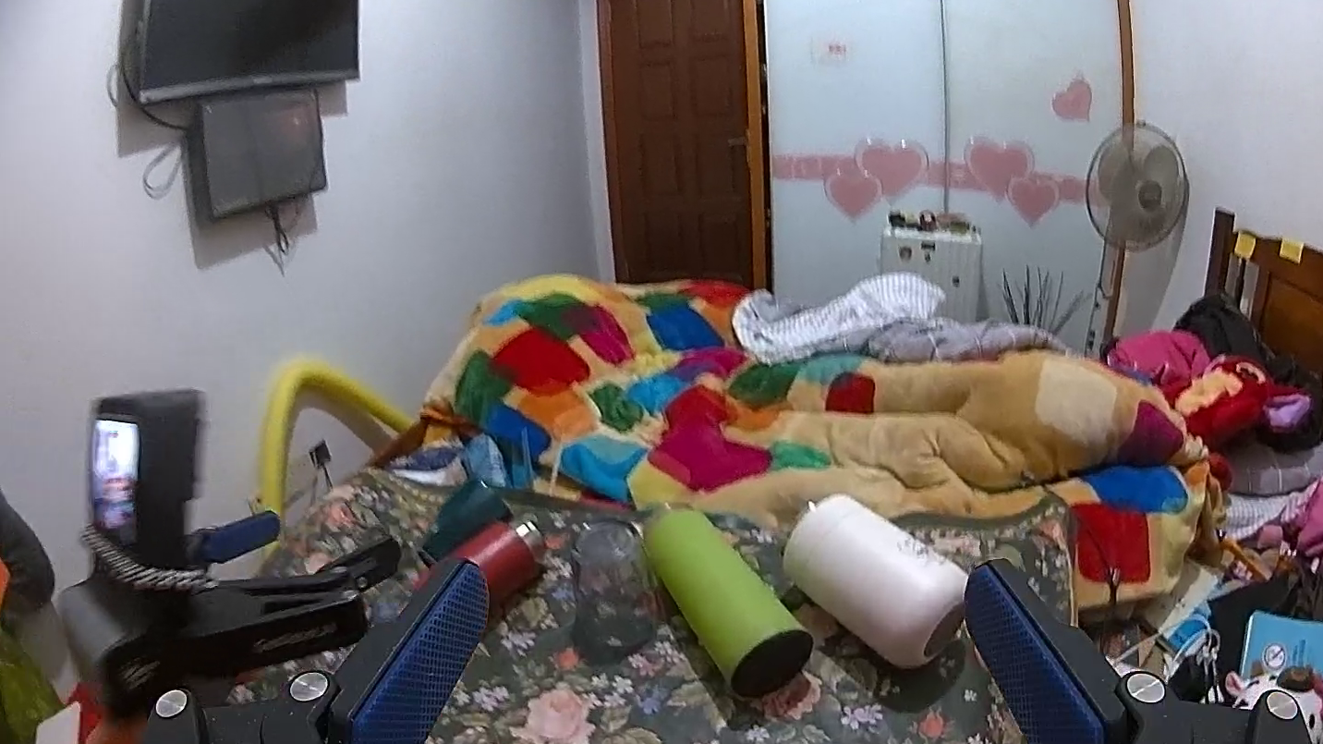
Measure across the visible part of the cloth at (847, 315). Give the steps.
Physical size ≈ 45.7 cm
Opposite edges: (734, 332), (942, 302)
Size in pixels = sqrt((942 - 734)^2 + (332 - 302)^2) = 210 px
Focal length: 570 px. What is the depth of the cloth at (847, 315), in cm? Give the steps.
Distance from the camera = focal length * physical size / size in pixels = 570 * 45.7 / 210 = 124.0 cm
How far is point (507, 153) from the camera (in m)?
2.130
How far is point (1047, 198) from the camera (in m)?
1.874
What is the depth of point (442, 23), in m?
1.543
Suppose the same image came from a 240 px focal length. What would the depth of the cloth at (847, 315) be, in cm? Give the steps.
Distance from the camera = focal length * physical size / size in pixels = 240 * 45.7 / 210 = 52.2 cm
